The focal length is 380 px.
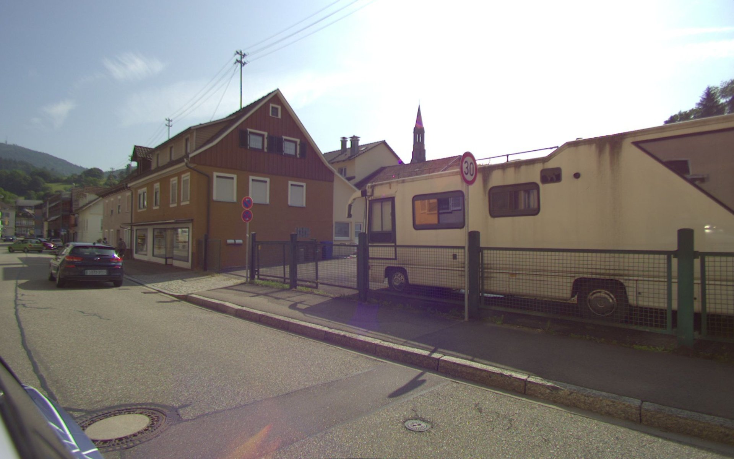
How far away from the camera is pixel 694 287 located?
4.76m

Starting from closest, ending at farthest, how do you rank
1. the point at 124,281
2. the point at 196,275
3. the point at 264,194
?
the point at 124,281 → the point at 196,275 → the point at 264,194

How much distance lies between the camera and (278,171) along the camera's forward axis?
21.5m

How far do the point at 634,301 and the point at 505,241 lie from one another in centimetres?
230

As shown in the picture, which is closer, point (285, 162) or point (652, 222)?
point (652, 222)

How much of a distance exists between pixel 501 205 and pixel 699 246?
3.38 metres

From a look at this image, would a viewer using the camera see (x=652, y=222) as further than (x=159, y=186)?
No

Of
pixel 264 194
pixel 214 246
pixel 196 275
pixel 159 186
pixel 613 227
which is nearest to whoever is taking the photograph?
pixel 613 227

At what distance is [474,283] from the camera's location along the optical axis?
6834mm

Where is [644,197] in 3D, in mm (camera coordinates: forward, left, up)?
(6027, -4477, 470)

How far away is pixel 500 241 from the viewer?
25.2ft

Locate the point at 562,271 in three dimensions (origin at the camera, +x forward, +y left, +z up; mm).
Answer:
(6881, -3636, -761)

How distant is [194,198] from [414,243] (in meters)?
13.3

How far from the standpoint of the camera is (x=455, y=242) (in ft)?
27.6

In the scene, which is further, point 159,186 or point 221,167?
point 159,186

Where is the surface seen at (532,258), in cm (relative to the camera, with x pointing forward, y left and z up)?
(722, -324, -56)

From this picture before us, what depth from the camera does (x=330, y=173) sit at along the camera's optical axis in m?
24.1

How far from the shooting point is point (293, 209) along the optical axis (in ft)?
72.7

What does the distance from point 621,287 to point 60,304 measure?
11.7 meters

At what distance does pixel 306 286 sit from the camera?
429 inches

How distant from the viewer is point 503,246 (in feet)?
25.1

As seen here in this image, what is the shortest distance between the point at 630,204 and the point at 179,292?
38.2 ft

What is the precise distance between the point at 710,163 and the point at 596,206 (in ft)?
5.03
